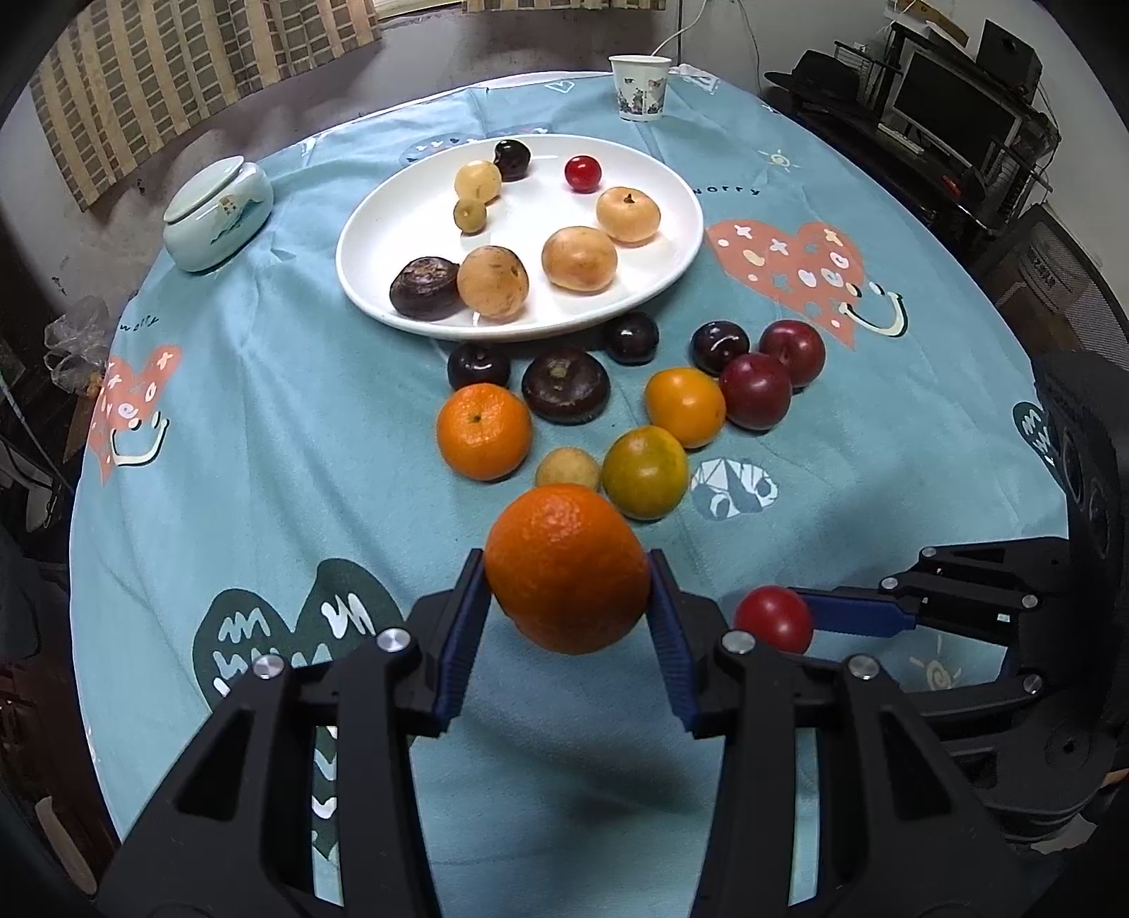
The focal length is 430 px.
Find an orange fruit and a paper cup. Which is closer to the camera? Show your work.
Orange fruit: pixel (566, 565), depth ≈ 9.7 cm
Paper cup: pixel (648, 81), depth ≈ 35.2 cm
Compare the depths: 9.7 < 35.2
Answer: orange fruit
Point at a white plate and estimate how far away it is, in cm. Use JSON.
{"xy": [401, 221], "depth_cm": 29.4}
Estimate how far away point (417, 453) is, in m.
0.21
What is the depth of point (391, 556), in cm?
19.0
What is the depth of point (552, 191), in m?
0.31
